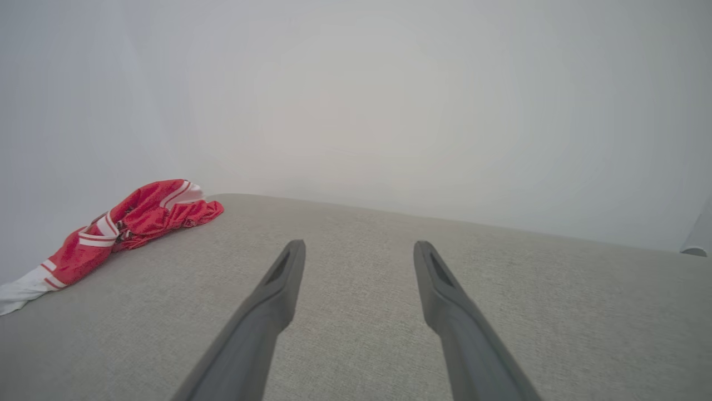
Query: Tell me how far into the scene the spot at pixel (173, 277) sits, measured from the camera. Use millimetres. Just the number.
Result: 357
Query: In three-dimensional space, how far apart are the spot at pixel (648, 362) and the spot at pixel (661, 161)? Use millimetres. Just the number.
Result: 397
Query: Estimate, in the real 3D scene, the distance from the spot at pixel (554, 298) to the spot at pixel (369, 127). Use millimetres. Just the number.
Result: 448
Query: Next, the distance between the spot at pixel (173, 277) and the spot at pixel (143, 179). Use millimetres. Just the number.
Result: 723
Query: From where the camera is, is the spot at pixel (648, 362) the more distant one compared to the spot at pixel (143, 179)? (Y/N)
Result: N
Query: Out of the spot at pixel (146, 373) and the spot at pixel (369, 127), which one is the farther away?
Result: spot at pixel (369, 127)
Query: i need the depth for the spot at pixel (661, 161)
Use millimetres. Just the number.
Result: 432
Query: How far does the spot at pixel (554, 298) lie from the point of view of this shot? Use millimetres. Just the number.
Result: 272
